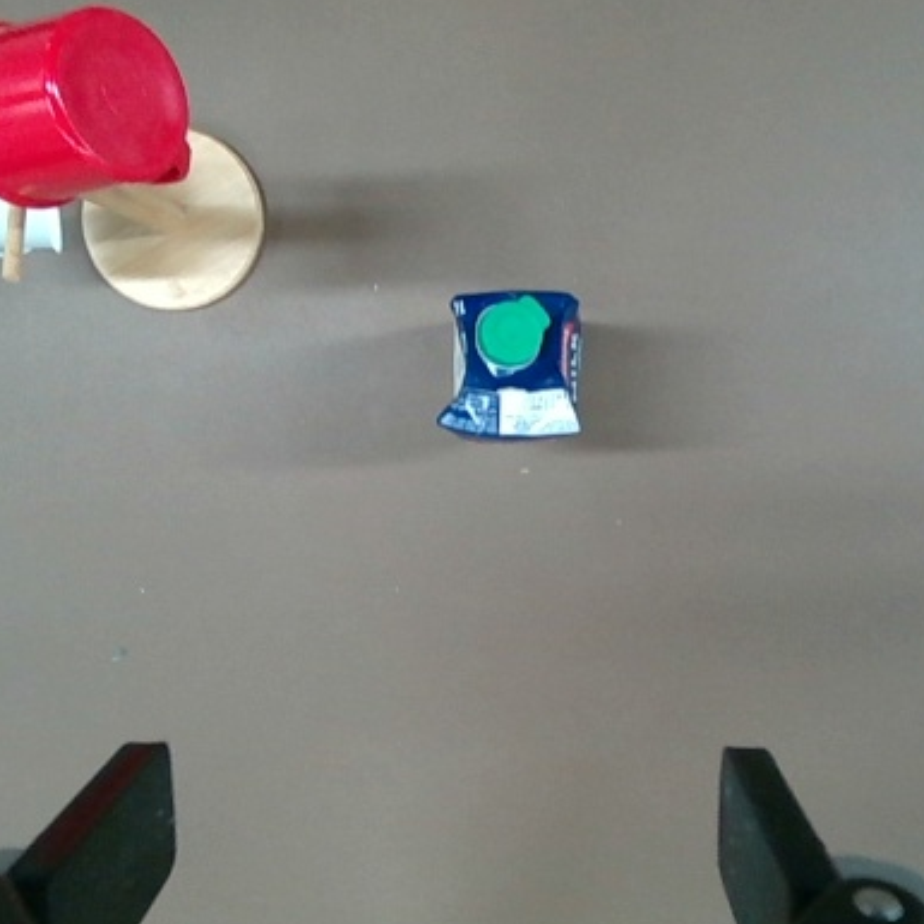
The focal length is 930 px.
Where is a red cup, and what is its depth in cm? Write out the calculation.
Pixel: (61, 106)
Endpoints: (48, 21), (76, 196)
Size in pixels = √((76 - 48)² + (196 - 21)²) = 177 px
Actual size ≈ 6.7 cm
Depth = focal length · actual size / size in pixels = 930 · 6.7 / 177 = 35.2 cm
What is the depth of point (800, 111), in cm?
63.6
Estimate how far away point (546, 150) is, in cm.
64.2
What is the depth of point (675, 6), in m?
0.63
